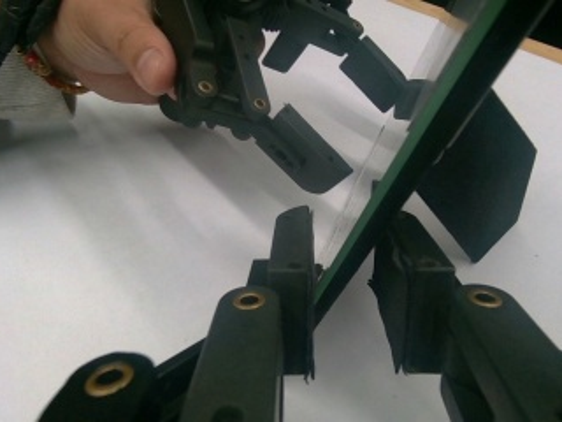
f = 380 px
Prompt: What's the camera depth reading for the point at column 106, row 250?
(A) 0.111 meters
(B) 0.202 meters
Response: B

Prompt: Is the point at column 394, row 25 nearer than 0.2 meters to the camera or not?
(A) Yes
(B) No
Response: B

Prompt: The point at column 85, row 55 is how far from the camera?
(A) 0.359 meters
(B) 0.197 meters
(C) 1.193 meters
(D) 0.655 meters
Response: B

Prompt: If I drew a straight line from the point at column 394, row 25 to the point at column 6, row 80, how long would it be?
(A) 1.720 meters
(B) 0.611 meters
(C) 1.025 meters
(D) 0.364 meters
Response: D

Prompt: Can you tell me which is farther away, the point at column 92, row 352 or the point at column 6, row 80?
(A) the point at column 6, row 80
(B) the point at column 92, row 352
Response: A

